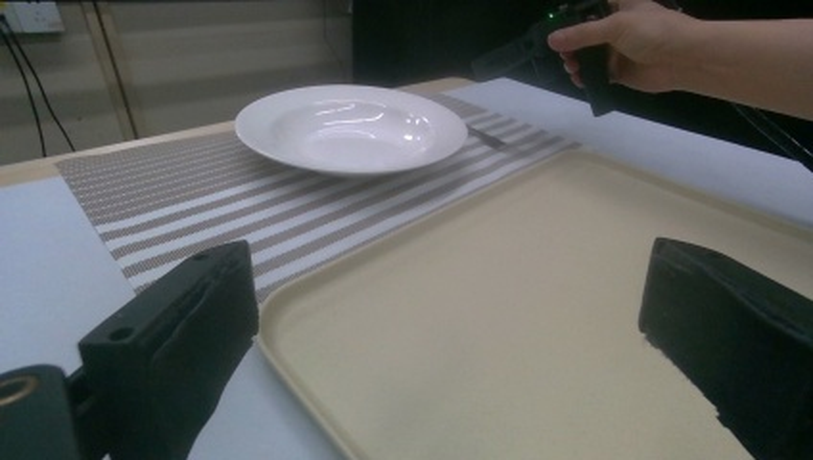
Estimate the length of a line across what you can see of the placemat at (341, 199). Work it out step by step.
Physical span: about 35.6 cm
Edge pixels: (102, 240), (523, 168)
Apparent span = sqrt((523 - 102)^2 + (240 - 168)^2) = 427 px
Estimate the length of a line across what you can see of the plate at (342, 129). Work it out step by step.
Physical span: about 20.8 cm
Edge pixels: (236, 130), (466, 130)
Apparent span = 466 - 236 = 230 px
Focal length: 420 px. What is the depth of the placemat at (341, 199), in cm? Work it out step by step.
Distance from the camera = focal length * physical span / apparent span = 420 * 35.6 / 427 = 35.0 cm
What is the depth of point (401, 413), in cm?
18.9
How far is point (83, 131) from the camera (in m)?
1.24
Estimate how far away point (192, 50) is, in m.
1.36
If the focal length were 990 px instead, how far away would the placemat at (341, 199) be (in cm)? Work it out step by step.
Distance from the camera = focal length * physical span / apparent span = 990 * 35.6 / 427 = 82.5 cm
